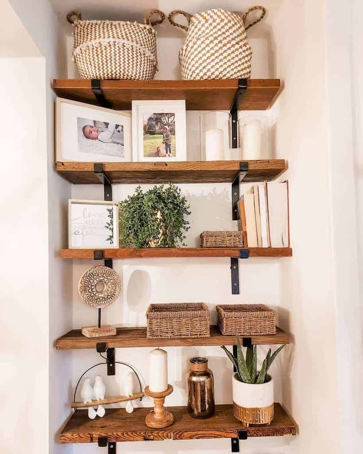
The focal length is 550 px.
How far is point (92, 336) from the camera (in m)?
2.098
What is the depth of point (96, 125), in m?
2.172
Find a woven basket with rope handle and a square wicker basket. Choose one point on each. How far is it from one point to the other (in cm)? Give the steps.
Woven basket with rope handle: at (115, 48), depth ≈ 209.9 cm
Square wicker basket: at (177, 321), depth ≈ 208.0 cm
Offset in the image plane ≈ 106.0 cm
Depth offset = 209.9 - 208.0 = 1.9 cm
Distance = √(offset in the image plane² + depth offset²) = √(106.0² + 1.9²) = 106.0 cm
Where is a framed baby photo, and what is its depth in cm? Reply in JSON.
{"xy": [92, 133], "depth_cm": 215.8}
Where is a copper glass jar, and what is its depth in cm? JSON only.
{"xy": [201, 389], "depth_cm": 213.3}
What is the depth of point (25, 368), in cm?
198.5
